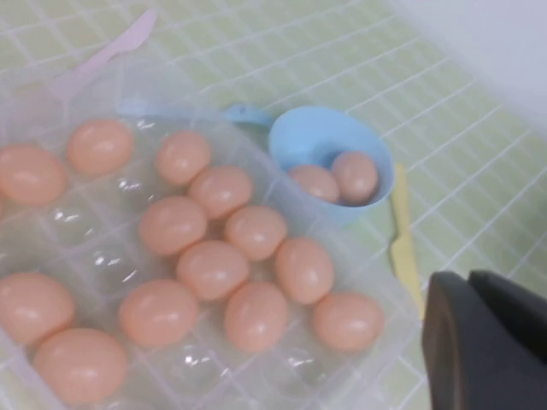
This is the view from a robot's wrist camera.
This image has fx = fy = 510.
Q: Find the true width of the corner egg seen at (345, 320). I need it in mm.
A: Maybe 53 mm.
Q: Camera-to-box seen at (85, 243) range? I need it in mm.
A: Somewhere near 390 mm.
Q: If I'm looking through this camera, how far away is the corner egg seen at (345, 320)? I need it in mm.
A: Maybe 380 mm.
